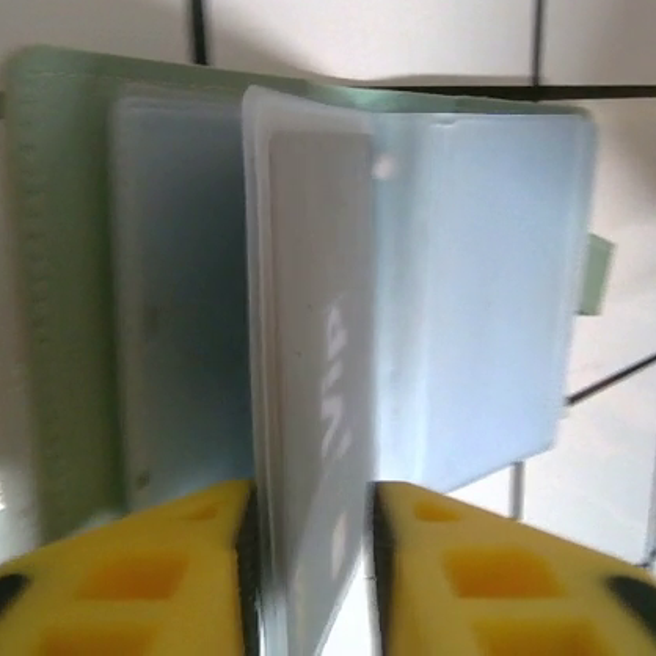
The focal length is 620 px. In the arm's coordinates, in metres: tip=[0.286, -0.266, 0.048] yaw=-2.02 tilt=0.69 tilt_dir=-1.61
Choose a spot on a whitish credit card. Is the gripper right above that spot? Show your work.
Whitish credit card: at (311, 360)
Going straight down, the gripper lands at: (307, 502)
Offset right in the picture ≈ 0.003 m
Offset up in the picture ≈ 0.021 m
Picture right, in the arm's axes = (cos(yaw), sin(yaw)) = (cos(-2.02), sin(-2.02)) = (-0.434, -0.901)
Picture up, in the arm's axes = (-sin(yaw), cos(yaw)) = (0.901, -0.434)
Move = offset right · picture right + offset up · picture up = 0.003 · (-0.434, -0.901) + 0.021 · (0.901, -0.434) = (0.018, -0.012) m
New position = tip + move = (0.286, -0.266) + (0.018, -0.012) = (0.304, -0.278) m
Distance to move = √(0.018² + (-0.012)²) = 0.022 m
Lined up (within 0.02 m)? 0.022 ≥ 0.02, so no
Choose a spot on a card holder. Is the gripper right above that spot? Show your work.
Card holder: at (61, 295)
Going straight down, the gripper lands at: (307, 502)
Offset right in the picture ≈ -0.026 m
Offset up in the picture ≈ 0.030 m
Picture right, in the arm's axes = (cos(yaw), sin(yaw)) = (cos(-2.02), sin(-2.02)) = (-0.434, -0.901)
Picture up, in the arm's axes = (-sin(yaw), cos(yaw)) = (0.901, -0.434)
Move = offset right · picture right + offset up · picture up = -0.026 · (-0.434, -0.901) + 0.030 · (0.901, -0.434) = (0.038, 0.010) m
New position = tip + move = (0.286, -0.266) + (0.038, 0.010) = (0.324, -0.256) m
Distance to move = √(0.038² + 0.010²) = 0.039 m
Lined up (within 0.02 m)? 0.039 ≥ 0.02, so no
